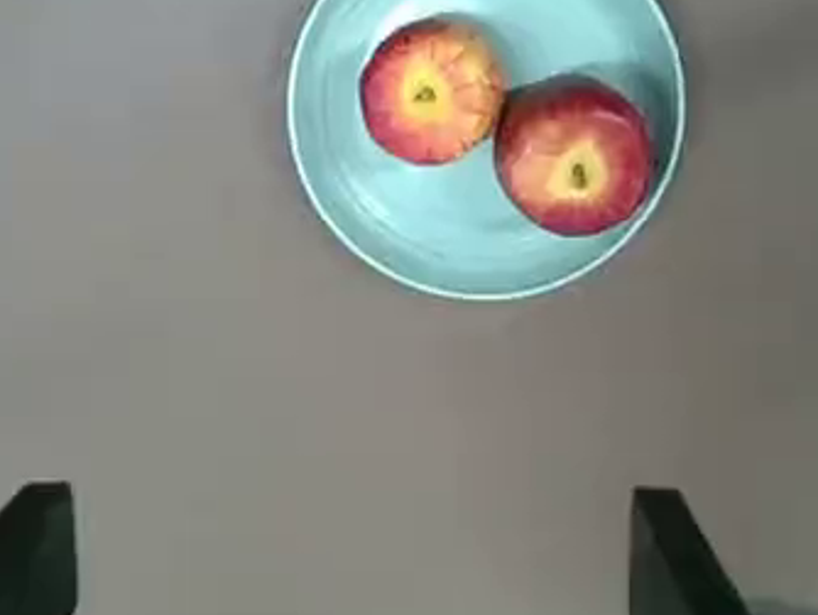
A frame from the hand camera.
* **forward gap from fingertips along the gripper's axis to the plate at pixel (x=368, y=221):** 0.355 m.
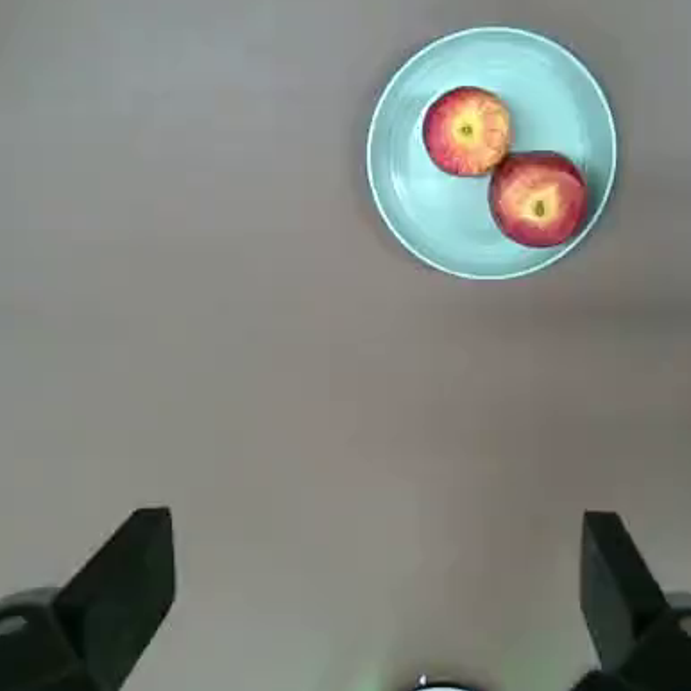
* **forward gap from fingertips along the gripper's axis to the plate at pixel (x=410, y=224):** 0.437 m.
